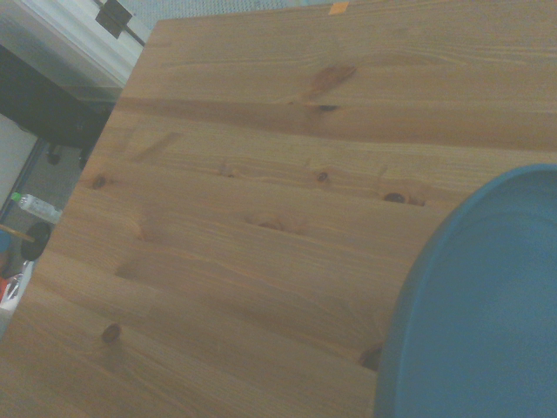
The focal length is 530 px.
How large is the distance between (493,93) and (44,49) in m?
2.043

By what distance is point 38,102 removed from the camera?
6.875ft

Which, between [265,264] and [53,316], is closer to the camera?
[265,264]

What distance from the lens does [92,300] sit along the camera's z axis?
0.612 m

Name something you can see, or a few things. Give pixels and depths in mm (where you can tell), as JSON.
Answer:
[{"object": "wooden table", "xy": [244, 218], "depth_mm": 539}, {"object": "plate", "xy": [479, 306]}]

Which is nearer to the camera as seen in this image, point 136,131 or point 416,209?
point 416,209

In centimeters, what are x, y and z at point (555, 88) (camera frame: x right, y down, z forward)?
(22.1, -10.1, 42.0)

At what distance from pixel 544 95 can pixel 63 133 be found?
7.004 ft

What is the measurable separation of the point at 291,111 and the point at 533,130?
0.242 metres

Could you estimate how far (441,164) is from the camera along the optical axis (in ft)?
1.458

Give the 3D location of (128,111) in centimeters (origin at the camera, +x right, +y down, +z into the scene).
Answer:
(-20.5, -14.4, 73.7)

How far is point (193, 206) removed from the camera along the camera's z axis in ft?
1.922

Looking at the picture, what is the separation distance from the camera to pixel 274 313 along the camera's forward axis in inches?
18.55

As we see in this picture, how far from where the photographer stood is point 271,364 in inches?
17.74

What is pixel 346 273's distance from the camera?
44.9 cm

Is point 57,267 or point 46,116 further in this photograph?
point 46,116

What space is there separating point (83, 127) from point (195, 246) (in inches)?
75.41

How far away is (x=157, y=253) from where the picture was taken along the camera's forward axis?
586 mm
